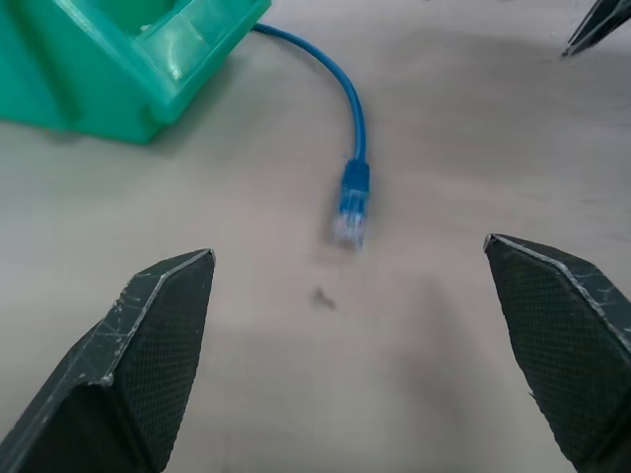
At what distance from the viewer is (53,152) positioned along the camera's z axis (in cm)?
16.3

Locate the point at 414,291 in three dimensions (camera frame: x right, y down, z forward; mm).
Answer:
(30, 16, 117)

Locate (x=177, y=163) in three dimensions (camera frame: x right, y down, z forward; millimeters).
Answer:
(-55, -29, 158)

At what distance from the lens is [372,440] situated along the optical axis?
0.09 m

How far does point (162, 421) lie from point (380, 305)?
67 mm

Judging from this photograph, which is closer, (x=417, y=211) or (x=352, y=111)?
(x=417, y=211)

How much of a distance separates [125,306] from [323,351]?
5.6 centimetres

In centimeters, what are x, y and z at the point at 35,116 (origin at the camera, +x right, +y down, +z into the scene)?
(-12.3, -5.3, 17.1)

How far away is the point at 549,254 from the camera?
0.253 feet

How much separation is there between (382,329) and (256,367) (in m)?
0.04

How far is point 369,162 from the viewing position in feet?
0.51

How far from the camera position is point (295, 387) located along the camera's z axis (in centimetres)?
9.9

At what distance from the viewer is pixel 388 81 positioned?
19.6cm

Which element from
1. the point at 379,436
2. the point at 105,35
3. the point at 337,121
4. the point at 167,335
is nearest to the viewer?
the point at 167,335

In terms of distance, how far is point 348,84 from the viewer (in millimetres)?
189

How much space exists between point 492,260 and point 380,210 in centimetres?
5.1

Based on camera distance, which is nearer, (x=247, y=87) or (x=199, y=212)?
(x=199, y=212)

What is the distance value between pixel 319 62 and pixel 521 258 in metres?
0.17

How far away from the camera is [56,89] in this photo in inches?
6.06

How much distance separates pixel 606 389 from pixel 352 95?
0.506ft

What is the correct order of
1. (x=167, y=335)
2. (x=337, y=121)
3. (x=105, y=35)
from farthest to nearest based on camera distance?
1. (x=337, y=121)
2. (x=105, y=35)
3. (x=167, y=335)

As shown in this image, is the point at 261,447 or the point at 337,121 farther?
the point at 337,121

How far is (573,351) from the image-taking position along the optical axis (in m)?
0.07
